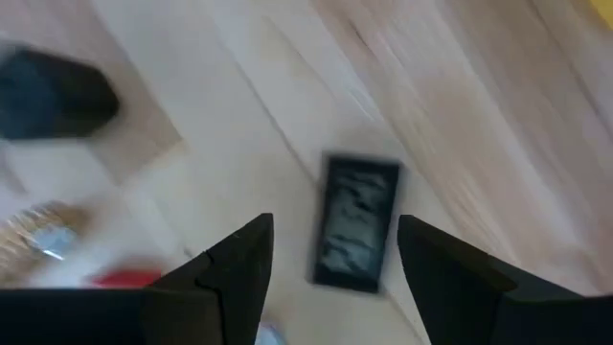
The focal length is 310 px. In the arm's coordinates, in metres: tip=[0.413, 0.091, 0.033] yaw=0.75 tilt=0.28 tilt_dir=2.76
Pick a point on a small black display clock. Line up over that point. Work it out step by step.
Small black display clock: at (354, 222)
Going straight down, the gripper lands at: (339, 208)
Gap right in the image ≈ 0.007 m
Gap up in the image ≈ -0.005 m
Image right, in the arm's axes = (cos(yaw), sin(yaw)) = (cos(0.75), sin(0.75)) = (0.732, 0.682)
Image up, in the arm's axes = (-sin(yaw), cos(yaw)) = (-0.682, 0.732)
Move = gap right × image right + gap up × image up = 0.007 × (0.732, 0.682) + (-0.005) × (-0.682, 0.732) = (0.009, 0.001) m
Goal = tip + move = (0.413, 0.091) + (0.009, 0.001) = (0.422, 0.092) m
Length of the move = √(0.009² + 0.001²) = 0.009 m
Lined up before the move (within 0.02 m)? 0.009 < 0.02, so yes
